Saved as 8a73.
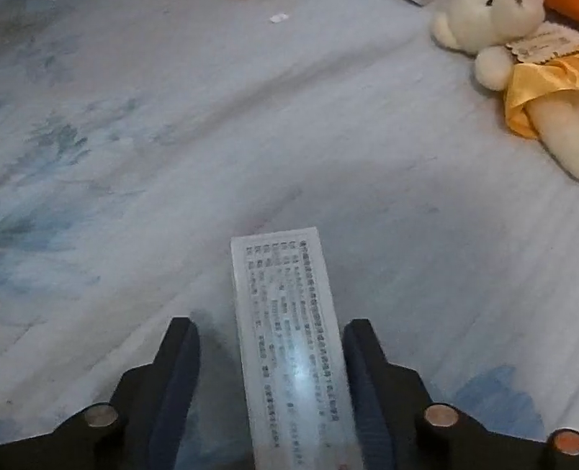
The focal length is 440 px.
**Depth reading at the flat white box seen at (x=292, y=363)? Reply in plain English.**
In camera coordinates, the flat white box seen at (x=292, y=363) has a depth of 0.108m.

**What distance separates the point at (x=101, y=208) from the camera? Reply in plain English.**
The camera is separated from the point at (x=101, y=208) by 0.145m.

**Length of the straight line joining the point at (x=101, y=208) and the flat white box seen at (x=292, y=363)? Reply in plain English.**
The actual distance between the point at (x=101, y=208) and the flat white box seen at (x=292, y=363) is close to 0.086m.

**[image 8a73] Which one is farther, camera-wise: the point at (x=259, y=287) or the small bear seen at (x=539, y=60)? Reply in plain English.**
Of the point at (x=259, y=287) and the small bear seen at (x=539, y=60), the more distant from the viewpoint is the small bear seen at (x=539, y=60).

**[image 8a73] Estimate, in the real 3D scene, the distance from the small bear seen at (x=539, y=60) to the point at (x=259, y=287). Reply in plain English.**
The point at (x=259, y=287) lies at a distance from the small bear seen at (x=539, y=60) of about 0.148m.

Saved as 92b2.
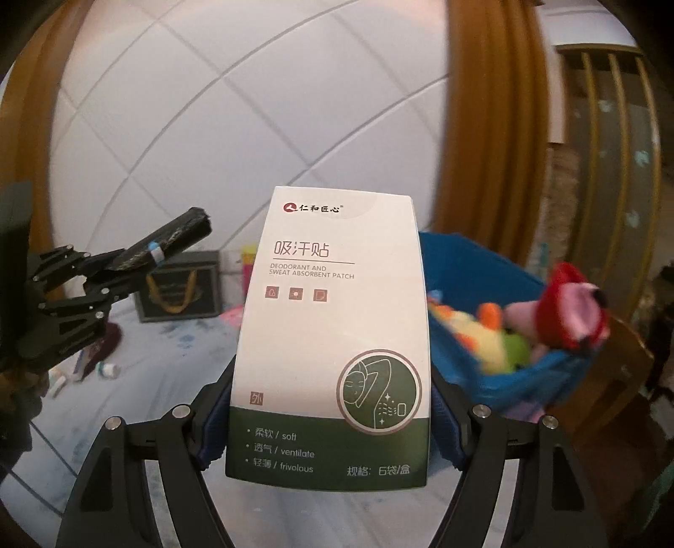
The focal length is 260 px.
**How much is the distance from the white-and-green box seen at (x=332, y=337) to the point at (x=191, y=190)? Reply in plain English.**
The estimated distance from the point at (x=191, y=190) to the white-and-green box seen at (x=332, y=337) is 0.780m.

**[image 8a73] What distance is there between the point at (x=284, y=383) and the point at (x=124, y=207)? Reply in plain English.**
The distance separating the point at (x=284, y=383) and the point at (x=124, y=207) is roughly 0.082m.

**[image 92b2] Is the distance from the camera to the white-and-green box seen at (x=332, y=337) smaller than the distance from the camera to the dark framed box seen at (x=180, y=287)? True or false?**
True

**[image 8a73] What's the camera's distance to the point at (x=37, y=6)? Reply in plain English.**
The estimated depth of the point at (x=37, y=6) from the camera is 0.206m.

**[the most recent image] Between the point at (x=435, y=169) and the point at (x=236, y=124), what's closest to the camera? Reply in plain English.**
The nearer to the camera, of the point at (x=435, y=169) and the point at (x=236, y=124), is the point at (x=236, y=124).

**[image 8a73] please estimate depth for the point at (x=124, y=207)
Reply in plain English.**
Measured from the camera, the point at (x=124, y=207) is 0.146m away.

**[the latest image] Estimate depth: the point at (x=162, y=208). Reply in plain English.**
The distance between the lens and the point at (x=162, y=208) is 0.666m.

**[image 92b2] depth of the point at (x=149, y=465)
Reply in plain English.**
The photo places the point at (x=149, y=465) at a depth of 0.282m.

